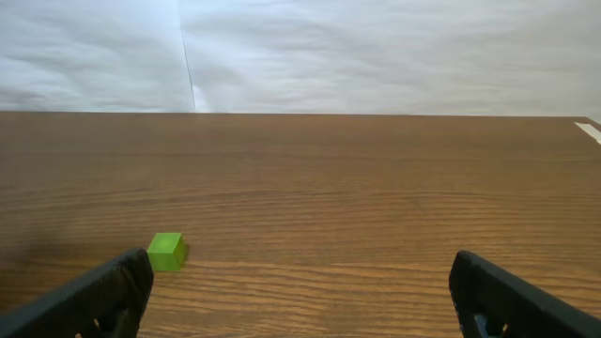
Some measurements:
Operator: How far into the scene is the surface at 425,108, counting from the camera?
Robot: 625 mm
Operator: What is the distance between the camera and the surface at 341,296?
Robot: 278 mm
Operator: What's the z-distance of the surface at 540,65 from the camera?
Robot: 571 mm
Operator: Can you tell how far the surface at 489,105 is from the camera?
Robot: 616 mm
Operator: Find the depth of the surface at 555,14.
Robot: 524 mm
